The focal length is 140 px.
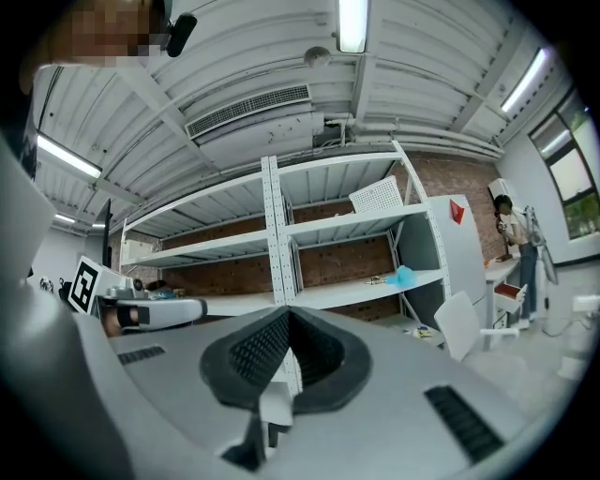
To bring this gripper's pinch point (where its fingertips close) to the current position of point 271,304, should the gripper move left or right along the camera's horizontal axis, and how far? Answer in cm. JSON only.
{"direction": "left", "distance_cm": 11.4}

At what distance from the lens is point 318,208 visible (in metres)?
1.468

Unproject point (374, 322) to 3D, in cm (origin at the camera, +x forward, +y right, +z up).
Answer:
(107.6, 73.6, -76.8)

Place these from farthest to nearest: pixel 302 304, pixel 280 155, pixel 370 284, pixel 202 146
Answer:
pixel 280 155 → pixel 202 146 → pixel 370 284 → pixel 302 304

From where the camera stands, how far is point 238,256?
4.675ft

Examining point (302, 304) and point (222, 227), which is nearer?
point (302, 304)

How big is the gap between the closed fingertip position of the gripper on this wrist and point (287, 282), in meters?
0.647

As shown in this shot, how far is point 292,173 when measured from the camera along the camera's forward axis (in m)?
0.913

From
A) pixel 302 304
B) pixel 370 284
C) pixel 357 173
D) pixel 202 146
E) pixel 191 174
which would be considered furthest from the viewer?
pixel 191 174

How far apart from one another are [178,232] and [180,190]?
0.699m

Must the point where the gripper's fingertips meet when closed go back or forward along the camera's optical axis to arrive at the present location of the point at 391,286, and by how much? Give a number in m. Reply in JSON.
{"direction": "forward", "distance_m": 0.536}

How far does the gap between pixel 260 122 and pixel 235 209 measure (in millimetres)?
911

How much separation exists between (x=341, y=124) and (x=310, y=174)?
82.3 cm

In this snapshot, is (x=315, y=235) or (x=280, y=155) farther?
(x=280, y=155)

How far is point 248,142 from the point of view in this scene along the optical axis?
4.306ft

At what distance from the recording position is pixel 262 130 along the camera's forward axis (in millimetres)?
1199

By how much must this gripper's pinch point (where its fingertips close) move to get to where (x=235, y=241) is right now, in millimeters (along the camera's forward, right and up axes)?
(705, -337, 36)

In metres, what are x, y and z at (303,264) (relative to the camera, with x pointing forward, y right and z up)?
(1.365, 0.094, -0.256)

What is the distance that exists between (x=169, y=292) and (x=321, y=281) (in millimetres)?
1650

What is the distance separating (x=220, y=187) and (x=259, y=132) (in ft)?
2.566

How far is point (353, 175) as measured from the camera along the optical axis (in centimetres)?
104.9

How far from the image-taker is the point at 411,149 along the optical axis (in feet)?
4.863

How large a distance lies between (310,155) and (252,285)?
160.6 centimetres

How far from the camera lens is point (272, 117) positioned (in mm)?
1132

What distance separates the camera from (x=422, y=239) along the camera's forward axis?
0.826m

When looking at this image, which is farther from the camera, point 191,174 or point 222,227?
point 191,174

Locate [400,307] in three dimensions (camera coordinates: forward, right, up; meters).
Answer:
(1.076, 1.013, -0.647)
